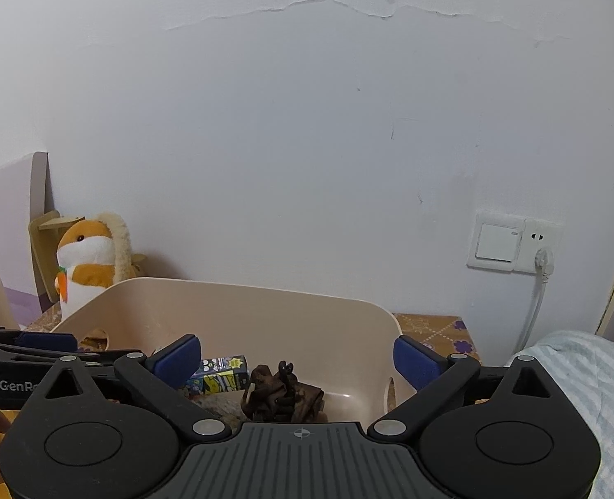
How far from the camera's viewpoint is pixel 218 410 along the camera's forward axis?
0.224 m

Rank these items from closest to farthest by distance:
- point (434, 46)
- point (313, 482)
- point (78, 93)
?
point (313, 482) < point (434, 46) < point (78, 93)

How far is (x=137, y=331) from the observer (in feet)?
1.026

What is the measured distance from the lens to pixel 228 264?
47.9 cm

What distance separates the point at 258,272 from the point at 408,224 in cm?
23.9

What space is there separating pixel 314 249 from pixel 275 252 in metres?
0.060

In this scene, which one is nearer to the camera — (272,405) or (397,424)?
(397,424)

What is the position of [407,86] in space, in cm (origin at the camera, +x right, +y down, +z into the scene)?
(13.3, -21.7, 35.0)

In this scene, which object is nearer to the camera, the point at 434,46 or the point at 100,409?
the point at 100,409

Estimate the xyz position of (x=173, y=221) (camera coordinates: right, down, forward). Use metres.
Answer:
(-0.216, -0.047, 0.465)

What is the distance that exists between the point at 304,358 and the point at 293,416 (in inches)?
5.01

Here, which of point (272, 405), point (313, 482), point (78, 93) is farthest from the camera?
point (78, 93)

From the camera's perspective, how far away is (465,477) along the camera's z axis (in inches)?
1.47

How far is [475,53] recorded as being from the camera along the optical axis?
31.4cm

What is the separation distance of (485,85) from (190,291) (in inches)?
18.11

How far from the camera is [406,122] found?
0.370m

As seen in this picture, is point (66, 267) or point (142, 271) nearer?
point (66, 267)

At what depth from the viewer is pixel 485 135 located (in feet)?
1.167

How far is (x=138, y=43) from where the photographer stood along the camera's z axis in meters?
0.358

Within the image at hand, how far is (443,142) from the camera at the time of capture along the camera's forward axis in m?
0.371

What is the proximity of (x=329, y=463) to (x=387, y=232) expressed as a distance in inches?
15.85

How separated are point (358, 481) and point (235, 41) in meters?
0.469

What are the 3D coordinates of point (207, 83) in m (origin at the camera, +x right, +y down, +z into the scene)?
(-0.140, -0.240, 0.379)
